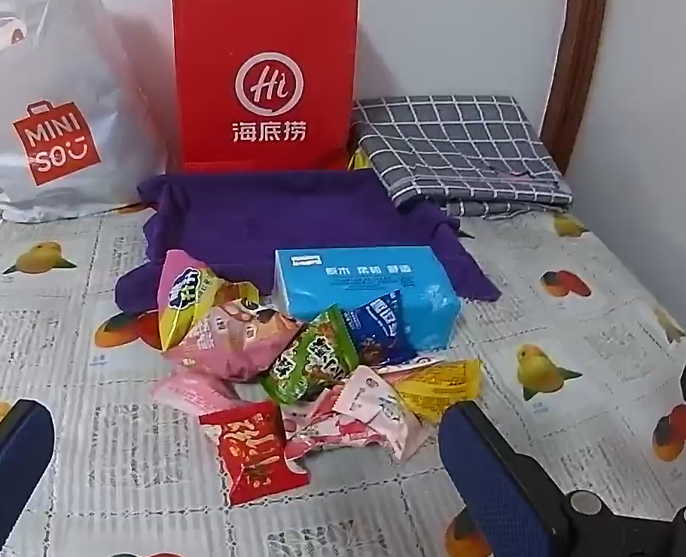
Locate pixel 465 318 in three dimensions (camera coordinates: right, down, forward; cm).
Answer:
(12.8, 4.1, 46.7)

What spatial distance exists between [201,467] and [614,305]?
0.502 m

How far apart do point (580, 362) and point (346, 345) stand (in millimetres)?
259

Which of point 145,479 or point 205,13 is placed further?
point 205,13

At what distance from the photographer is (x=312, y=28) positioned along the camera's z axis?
502 mm

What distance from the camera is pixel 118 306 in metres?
0.398

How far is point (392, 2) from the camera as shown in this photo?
612 mm

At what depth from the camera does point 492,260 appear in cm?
56.0

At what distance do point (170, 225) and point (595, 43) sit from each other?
0.791 m

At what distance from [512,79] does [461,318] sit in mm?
531

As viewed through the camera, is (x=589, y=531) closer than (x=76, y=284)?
Yes

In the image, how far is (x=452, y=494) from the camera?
12.11 inches

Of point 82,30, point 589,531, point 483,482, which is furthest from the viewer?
point 82,30

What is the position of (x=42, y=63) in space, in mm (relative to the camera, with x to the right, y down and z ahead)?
(-306, -233, 375)

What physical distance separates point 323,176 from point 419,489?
426 mm

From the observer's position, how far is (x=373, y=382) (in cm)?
34.2

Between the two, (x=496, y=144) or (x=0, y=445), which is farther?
(x=496, y=144)

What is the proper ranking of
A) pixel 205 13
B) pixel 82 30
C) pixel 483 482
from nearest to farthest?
pixel 483 482 → pixel 82 30 → pixel 205 13

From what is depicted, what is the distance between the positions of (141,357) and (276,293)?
13.6 cm

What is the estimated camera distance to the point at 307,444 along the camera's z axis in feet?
0.969

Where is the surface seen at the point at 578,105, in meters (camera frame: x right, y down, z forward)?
(0.469, -0.320, 0.767)

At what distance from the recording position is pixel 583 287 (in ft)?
1.766

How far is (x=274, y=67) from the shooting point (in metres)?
0.518
